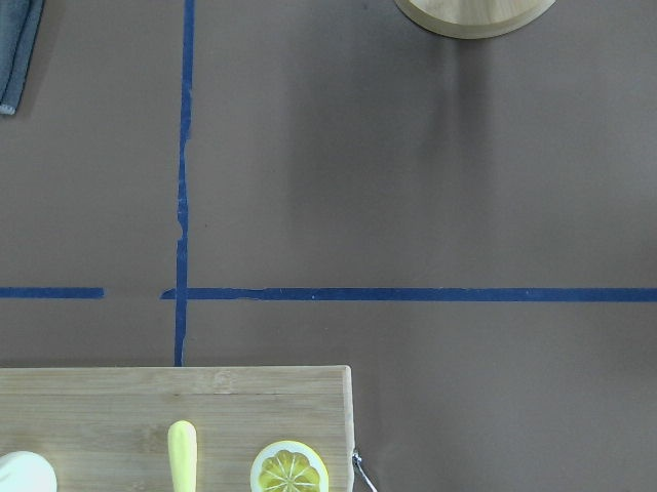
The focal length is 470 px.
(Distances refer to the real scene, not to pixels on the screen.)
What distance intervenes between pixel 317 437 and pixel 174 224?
21.0 centimetres

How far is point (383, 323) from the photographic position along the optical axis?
0.37 m

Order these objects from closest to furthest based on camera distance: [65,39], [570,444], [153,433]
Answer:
[570,444] → [153,433] → [65,39]

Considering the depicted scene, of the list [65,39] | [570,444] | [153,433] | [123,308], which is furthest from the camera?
[65,39]

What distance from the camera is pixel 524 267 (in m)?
0.36

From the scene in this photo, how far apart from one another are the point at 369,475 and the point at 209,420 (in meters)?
0.13

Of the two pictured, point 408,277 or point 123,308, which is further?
point 123,308

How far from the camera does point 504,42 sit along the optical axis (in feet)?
1.21

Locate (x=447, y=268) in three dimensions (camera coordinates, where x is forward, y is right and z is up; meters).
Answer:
(0.366, 0.090, -0.018)

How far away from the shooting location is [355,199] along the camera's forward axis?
0.38 m

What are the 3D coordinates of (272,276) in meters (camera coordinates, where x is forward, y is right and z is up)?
(0.388, -0.047, -0.026)

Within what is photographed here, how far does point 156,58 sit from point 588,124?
0.36m

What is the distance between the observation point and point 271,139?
39.6cm

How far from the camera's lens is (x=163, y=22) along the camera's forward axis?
1.379ft

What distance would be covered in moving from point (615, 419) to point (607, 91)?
241mm

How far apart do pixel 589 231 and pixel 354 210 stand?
0.576 ft

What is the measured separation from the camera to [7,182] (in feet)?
1.43

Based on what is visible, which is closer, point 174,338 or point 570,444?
point 570,444

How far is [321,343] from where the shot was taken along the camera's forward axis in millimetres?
378

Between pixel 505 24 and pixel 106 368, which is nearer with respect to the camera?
pixel 505 24

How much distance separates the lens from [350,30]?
391mm

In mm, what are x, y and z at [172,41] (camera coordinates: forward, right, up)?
(417, -138, 179)
